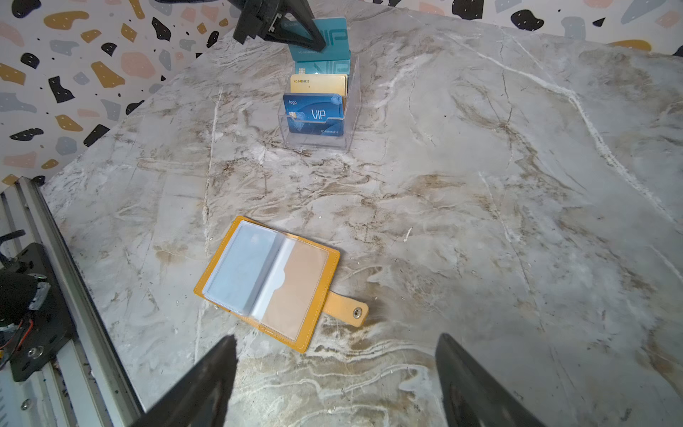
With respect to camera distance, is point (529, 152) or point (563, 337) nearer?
point (563, 337)

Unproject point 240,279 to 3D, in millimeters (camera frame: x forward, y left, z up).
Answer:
(279, 112, -75)

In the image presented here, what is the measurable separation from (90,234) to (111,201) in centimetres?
5.6

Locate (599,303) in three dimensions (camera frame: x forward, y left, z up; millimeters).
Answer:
(214, -236, -78)

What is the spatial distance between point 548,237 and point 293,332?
10.97 inches

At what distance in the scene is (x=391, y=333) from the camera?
23.6 centimetres

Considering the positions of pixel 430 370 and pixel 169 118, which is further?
pixel 169 118

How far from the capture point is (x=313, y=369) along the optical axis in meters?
0.235

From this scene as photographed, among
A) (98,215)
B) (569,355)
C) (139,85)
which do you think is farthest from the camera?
(139,85)

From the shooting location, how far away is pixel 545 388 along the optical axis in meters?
0.197

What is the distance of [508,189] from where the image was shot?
0.910ft

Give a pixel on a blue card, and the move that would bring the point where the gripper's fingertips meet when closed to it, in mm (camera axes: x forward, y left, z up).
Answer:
(314, 113), offset (252, 31, 182)

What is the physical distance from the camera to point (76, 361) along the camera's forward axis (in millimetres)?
287

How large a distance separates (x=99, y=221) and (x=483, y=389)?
53.2 cm

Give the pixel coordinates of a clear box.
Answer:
(353, 92)

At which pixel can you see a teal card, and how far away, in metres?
[333,35], 0.317 metres

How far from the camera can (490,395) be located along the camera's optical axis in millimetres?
64

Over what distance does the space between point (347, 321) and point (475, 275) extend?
0.137 metres

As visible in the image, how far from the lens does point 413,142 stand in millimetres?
332

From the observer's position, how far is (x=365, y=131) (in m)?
0.359
